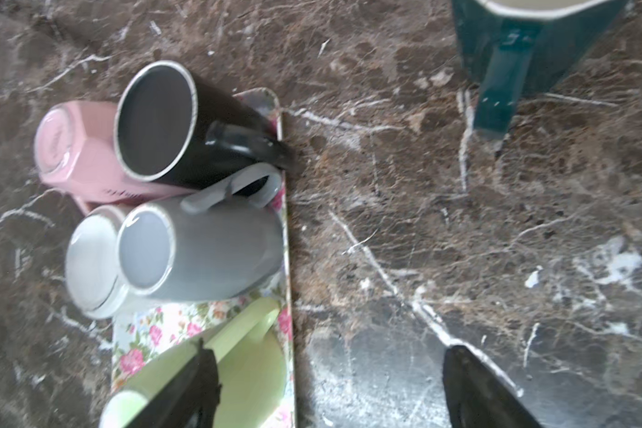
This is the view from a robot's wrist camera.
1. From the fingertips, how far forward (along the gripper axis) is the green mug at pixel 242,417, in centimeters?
6.0 cm
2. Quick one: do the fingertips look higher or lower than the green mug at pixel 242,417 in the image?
higher
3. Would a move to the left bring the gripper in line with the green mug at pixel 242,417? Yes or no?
yes
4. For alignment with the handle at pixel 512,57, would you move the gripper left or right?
right
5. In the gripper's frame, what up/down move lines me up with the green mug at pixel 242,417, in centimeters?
down by 13.7 cm
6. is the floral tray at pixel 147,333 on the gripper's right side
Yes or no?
no
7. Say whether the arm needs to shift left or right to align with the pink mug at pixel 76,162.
left
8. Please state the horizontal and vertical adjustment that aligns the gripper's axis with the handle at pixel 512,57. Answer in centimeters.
right by 7.8 cm, up by 7.5 cm
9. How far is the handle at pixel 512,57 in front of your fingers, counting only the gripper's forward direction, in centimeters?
7.7 cm
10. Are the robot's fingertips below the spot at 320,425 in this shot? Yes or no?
no
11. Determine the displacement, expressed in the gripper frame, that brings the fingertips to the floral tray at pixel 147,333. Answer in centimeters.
left by 19.0 cm, down by 18.3 cm, forward by 16.3 cm
